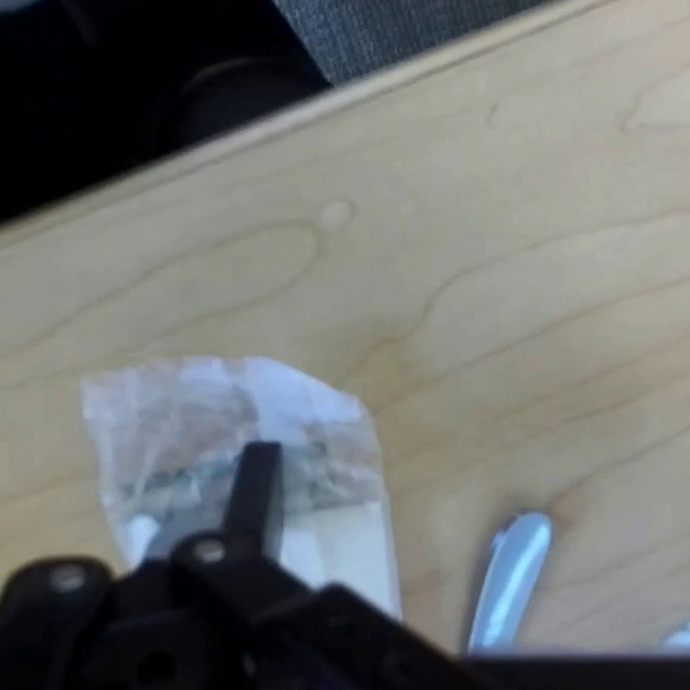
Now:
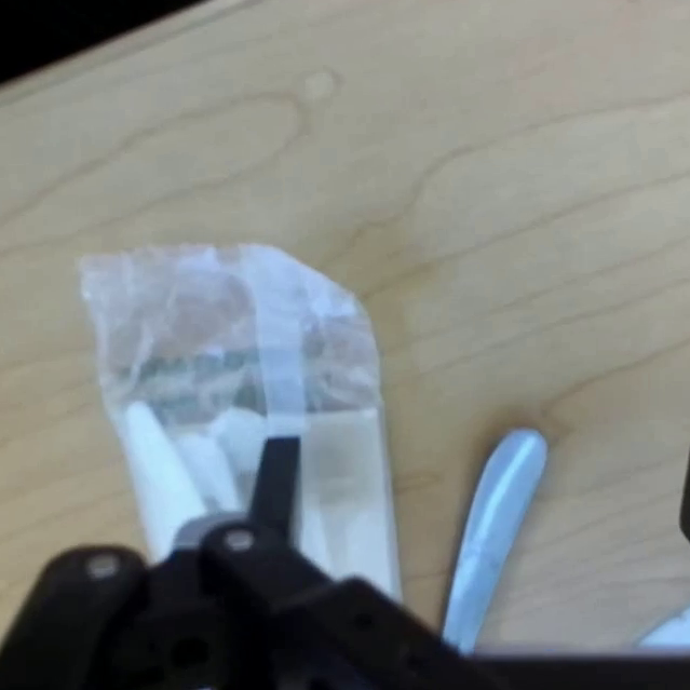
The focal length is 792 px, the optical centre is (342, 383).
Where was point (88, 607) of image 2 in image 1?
on the gripper
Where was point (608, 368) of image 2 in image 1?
[606, 464]
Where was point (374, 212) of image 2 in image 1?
[387, 328]
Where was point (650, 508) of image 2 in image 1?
[647, 592]
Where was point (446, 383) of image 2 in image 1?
[456, 487]
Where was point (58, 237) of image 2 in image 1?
[74, 366]
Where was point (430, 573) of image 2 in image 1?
hidden
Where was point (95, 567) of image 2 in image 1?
on the gripper
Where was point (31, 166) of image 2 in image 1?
[48, 298]
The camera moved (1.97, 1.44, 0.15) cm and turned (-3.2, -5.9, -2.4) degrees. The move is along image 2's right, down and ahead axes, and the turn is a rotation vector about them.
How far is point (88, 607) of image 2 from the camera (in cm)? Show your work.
In image 1: it moves with the camera, so can't triangulate
Estimated depth: about 10.1 cm
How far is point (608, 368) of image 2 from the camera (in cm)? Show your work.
In image 1: (606, 464)
Lens distortion: small
Corrected for the turn = (606, 464) rotated by (3.2, 5.9, 2.4) degrees = (696, 435)
Parallax in x = 696 - 608 = 88 px
Pixels from centre = 696 - 342 = 354 px
Depth = (focal length * move right - pixels from centre * move ahead) / parallax = (792 * 1.97 - 354 * 0.15) / 88 = (1560.24 - 53.1) / 88 = 1507.14 / 88 = 17.1 cm
